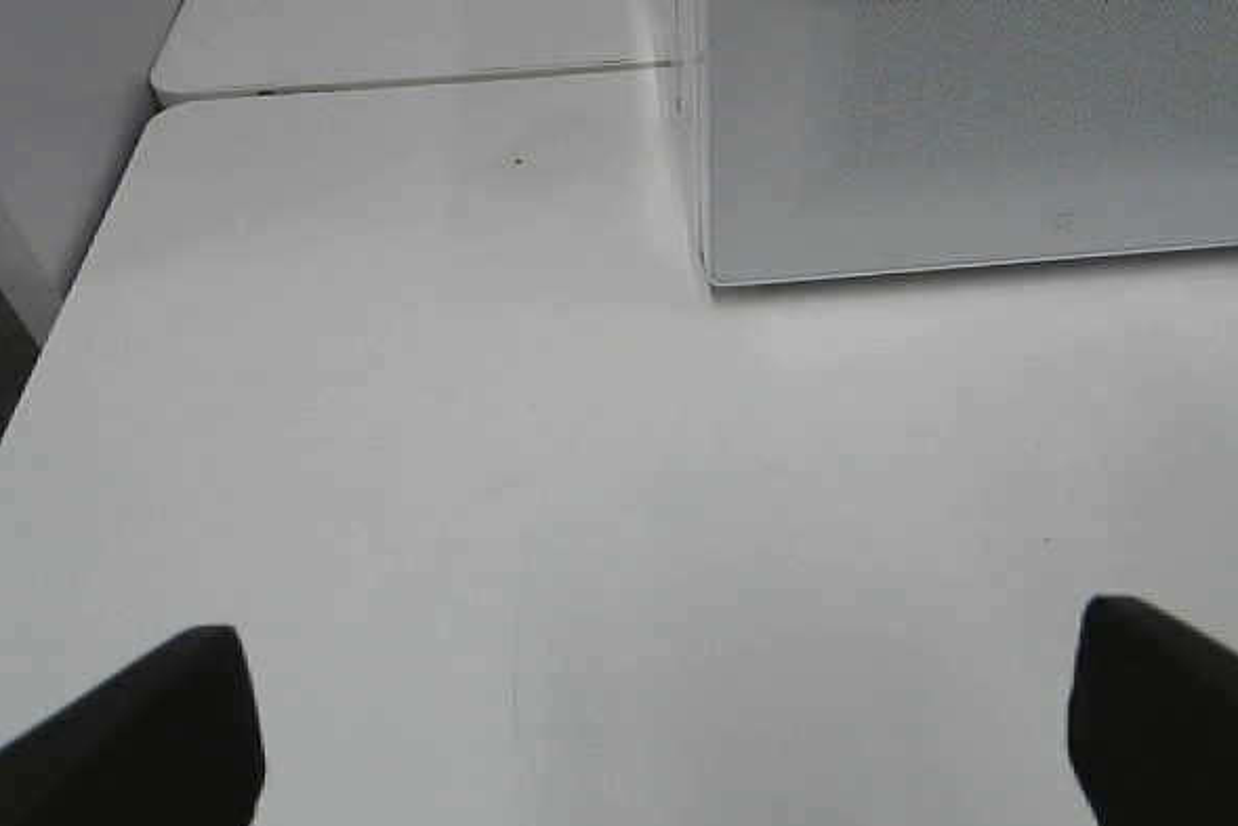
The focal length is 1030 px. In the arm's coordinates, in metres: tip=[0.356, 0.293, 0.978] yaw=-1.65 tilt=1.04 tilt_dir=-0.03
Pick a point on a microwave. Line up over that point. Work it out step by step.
Microwave: pixel (864, 135)
Where the gripper would land: below the picture
Offset right in the picture ~ 0.079 m
Offset up in the picture ~ 0.350 m
Picture right, in the arm's axes = (cos(yaw), sin(yaw)) = (cos(-1.65), sin(-1.65)) = (-0.079, -0.997)
Picture up, in the arm's axes = (-sin(yaw), cos(yaw)) = (0.997, -0.079)
Move = offset right * picture right + offset up * picture up = 0.079 * (-0.079, -0.997) + 0.350 * (0.997, -0.079) = (0.343, -0.106) m
Goal = tip + move = (0.356, 0.293) + (0.343, -0.106) = (0.699, 0.187) m
Length of the move = sqrt(0.343**2 + (-0.106)**2) = 0.359 m
Lined up before the move (within 0.02 m)? 0.359 >= 0.02, so no
